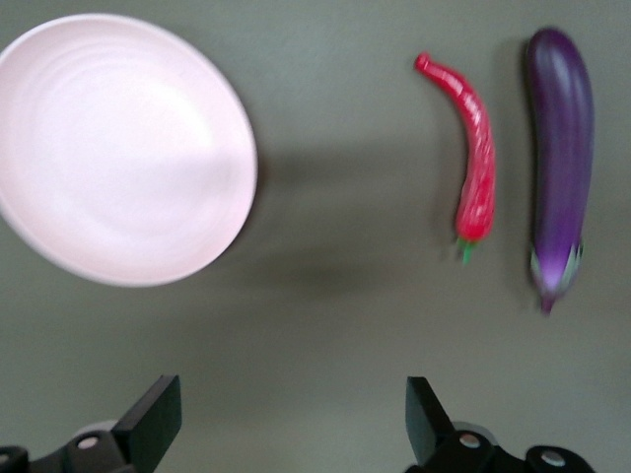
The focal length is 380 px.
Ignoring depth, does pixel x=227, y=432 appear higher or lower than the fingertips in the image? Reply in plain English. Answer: Pixel x=227, y=432 is lower in the image.
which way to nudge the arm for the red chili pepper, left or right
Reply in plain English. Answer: Right for the red chili pepper.
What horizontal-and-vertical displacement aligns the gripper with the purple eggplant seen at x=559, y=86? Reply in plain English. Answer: 19.0 cm right and 16.7 cm up, then it's aligned.
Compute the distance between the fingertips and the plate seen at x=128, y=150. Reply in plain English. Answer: That's about 23.2 cm.
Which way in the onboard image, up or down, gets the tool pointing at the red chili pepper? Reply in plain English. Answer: Should be up.
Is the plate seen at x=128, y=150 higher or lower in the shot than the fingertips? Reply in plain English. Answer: The plate seen at x=128, y=150 is higher in the shot.
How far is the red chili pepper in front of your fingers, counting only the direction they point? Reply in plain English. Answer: Around 15.9 cm to go.
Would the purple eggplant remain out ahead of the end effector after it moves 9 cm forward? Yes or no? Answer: Yes.
